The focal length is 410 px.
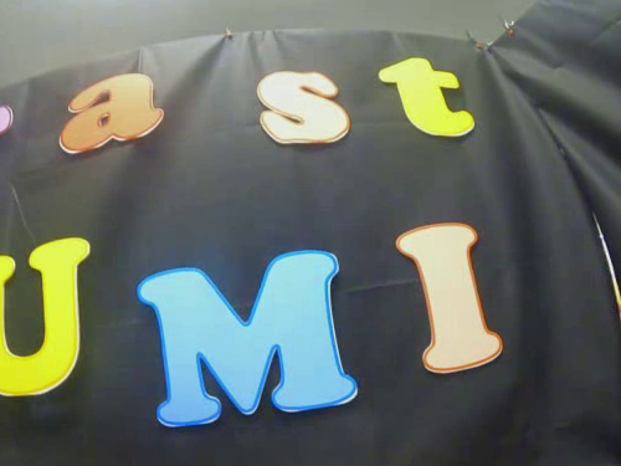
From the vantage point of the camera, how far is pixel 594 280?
67.3 centimetres

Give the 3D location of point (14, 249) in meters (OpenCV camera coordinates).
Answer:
(-0.545, -0.001, 0.593)

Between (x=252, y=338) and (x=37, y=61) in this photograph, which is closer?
(x=252, y=338)

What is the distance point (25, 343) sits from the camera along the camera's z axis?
541 mm

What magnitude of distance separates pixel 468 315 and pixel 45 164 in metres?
0.863

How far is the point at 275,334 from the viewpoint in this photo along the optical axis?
60.5cm

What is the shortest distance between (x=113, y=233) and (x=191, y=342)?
0.852ft

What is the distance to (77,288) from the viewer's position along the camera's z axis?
1.952 ft

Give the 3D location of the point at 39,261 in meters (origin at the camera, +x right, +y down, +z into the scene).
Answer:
(-0.483, 0.031, 0.593)

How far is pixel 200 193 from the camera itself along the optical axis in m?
0.670

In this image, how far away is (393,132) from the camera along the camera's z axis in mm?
759

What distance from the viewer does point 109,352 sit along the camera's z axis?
0.572m

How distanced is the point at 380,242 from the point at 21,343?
0.669 m

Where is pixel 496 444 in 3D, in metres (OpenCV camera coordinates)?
(0.374, 0.419, 0.593)

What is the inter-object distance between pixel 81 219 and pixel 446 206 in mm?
662

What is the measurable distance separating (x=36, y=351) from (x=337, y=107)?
30.10 inches

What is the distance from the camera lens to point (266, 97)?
753mm

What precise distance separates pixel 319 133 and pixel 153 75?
390 millimetres

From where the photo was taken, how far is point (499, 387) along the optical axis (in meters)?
0.617
